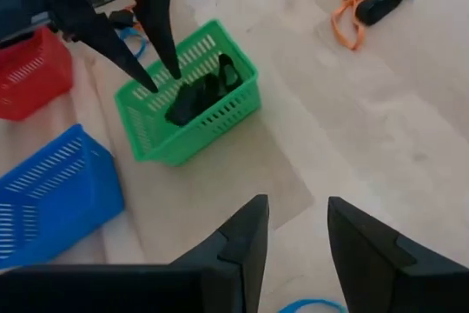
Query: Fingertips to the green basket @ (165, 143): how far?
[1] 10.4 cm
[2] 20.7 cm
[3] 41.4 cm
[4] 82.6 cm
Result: 2
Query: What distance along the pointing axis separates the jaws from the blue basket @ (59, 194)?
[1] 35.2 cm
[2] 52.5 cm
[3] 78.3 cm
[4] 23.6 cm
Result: 4
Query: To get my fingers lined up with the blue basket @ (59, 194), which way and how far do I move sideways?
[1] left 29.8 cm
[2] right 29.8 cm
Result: 1
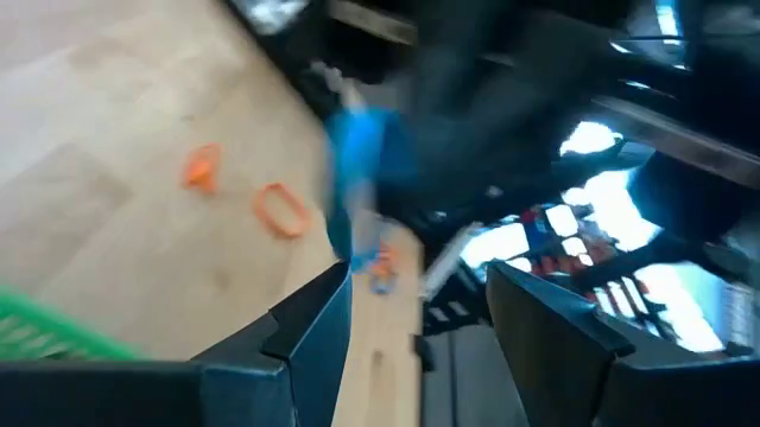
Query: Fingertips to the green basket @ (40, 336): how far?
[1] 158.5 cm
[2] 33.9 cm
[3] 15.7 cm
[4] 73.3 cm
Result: 3
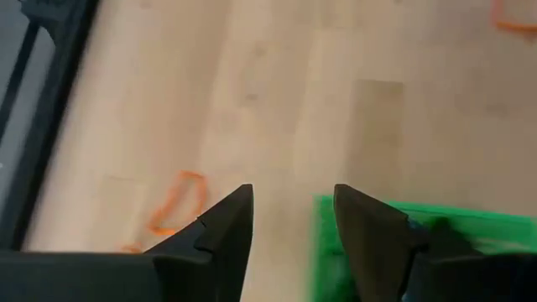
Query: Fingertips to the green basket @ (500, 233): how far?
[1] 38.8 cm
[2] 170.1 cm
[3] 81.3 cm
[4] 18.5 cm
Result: 4
